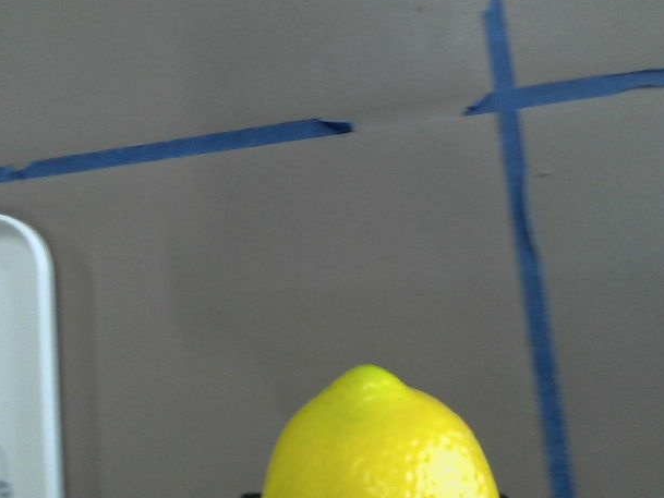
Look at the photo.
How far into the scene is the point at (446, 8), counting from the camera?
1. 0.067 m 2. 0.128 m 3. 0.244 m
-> 3. 0.244 m
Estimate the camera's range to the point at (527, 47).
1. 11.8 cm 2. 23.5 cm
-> 2. 23.5 cm
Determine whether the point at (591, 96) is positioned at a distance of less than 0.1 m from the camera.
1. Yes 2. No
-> 2. No
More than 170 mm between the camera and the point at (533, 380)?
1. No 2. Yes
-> 2. Yes
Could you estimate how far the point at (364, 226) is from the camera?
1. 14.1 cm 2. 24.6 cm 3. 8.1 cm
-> 2. 24.6 cm
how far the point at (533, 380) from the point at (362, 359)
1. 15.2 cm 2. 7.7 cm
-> 2. 7.7 cm
